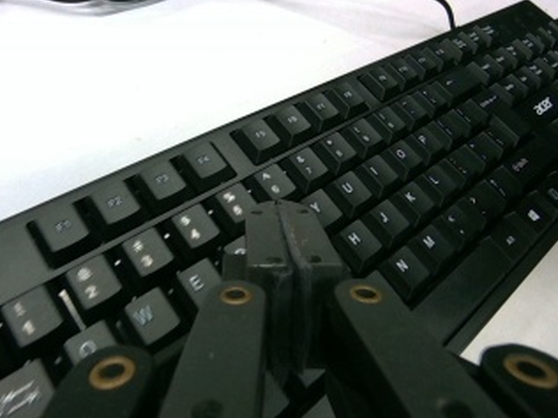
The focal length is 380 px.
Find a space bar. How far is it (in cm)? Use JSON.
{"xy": [444, 309], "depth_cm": 14.2}
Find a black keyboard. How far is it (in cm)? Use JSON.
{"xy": [438, 164], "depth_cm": 17.8}
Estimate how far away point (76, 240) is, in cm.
12.1
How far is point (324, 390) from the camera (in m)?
0.11
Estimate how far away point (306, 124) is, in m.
0.17
